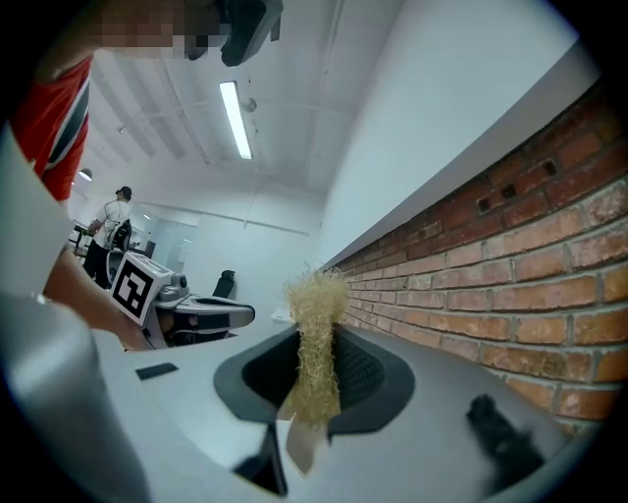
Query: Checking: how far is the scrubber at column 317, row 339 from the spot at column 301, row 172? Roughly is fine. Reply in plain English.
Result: 314 centimetres or so.
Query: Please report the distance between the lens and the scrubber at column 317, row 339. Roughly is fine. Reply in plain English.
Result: 8 centimetres or so.
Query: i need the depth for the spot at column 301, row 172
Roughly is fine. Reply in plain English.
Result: Around 275 centimetres.
